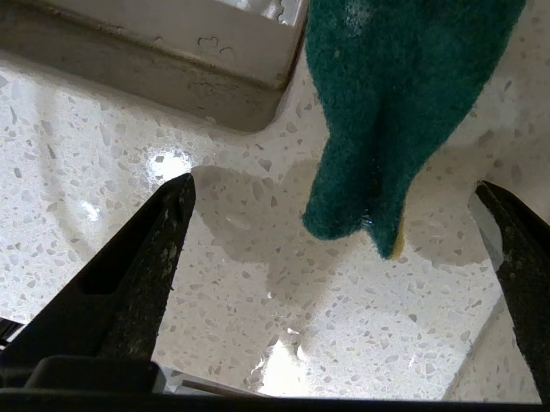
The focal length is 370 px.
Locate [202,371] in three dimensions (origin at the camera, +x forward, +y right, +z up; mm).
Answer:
(161, -31, -71)

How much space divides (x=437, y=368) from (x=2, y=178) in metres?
0.187

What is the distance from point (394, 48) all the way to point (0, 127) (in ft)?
0.447

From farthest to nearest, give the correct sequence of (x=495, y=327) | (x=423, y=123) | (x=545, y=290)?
(x=495, y=327) > (x=423, y=123) > (x=545, y=290)

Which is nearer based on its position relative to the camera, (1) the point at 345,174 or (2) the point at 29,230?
(1) the point at 345,174

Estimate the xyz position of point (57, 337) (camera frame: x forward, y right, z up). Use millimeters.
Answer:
(68, -39, -24)

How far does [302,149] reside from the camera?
0.430ft

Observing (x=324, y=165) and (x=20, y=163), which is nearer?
(x=324, y=165)

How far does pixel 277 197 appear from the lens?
0.136 metres

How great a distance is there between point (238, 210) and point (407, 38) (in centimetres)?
8.0

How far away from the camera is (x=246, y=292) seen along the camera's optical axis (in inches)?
5.83

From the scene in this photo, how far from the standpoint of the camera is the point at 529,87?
0.119m

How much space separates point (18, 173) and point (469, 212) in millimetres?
167

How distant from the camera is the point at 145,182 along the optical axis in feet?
0.453

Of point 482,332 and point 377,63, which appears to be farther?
point 482,332

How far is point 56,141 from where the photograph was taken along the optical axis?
13.7 cm

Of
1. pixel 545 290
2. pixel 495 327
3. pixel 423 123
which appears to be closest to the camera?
pixel 545 290

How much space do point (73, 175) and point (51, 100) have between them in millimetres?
26

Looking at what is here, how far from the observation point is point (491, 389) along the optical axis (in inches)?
5.08

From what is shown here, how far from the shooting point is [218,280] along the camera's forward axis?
14.7 centimetres

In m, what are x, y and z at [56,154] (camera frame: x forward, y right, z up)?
(0.138, -0.078, 0.019)

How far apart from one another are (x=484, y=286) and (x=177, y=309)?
123mm

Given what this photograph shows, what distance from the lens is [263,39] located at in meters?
0.306
